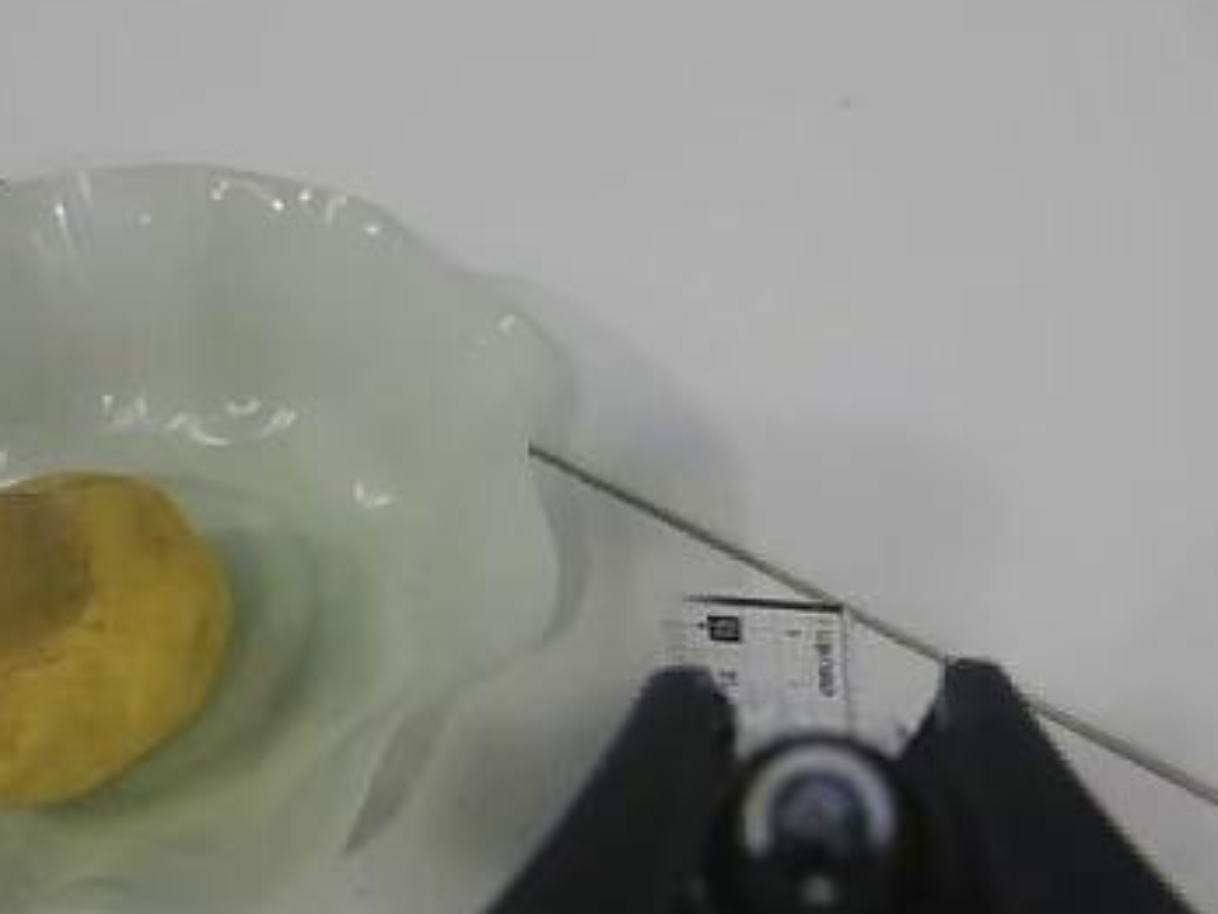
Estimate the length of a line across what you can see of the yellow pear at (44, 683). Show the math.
Actual size ≈ 6.9 cm
Opposite edges: (29, 480), (54, 798)
Size in pixels = √((54 - 29)² + (798 - 480)²) = 319 px
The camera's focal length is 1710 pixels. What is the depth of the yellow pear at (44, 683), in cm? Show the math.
Distance = focal length × actual size / size in pixels = 1710 × 6.9 / 319 = 37.0 cm
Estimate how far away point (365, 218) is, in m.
0.450
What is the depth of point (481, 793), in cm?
40.0
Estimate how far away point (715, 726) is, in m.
0.108
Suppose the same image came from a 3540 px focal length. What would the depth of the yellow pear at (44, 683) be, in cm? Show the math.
Distance = focal length × actual size / size in pixels = 3540 × 6.9 / 319 = 76.6 cm
